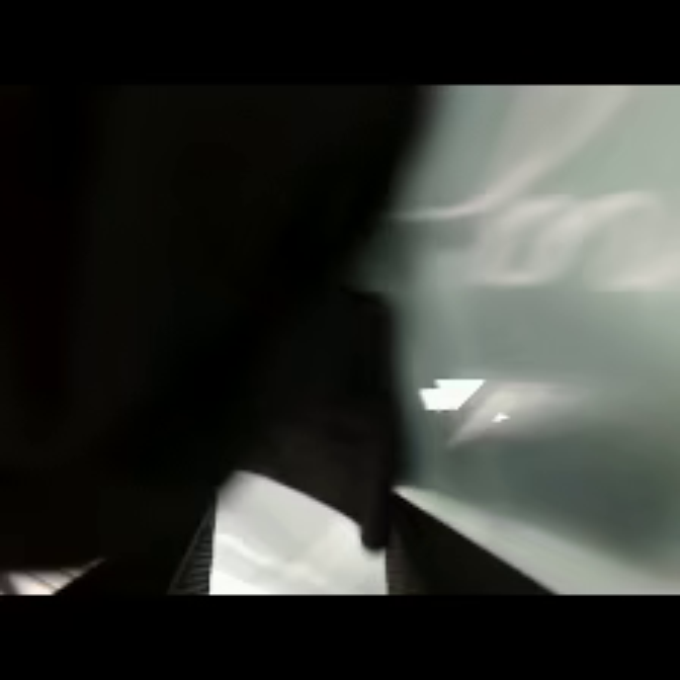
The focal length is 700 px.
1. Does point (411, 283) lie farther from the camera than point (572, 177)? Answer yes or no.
yes
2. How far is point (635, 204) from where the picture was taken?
10.0 centimeters
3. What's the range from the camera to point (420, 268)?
13.1 centimeters
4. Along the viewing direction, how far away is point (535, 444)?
13.5 centimeters
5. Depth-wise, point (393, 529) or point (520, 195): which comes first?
point (520, 195)
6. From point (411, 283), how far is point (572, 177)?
3.7 centimeters
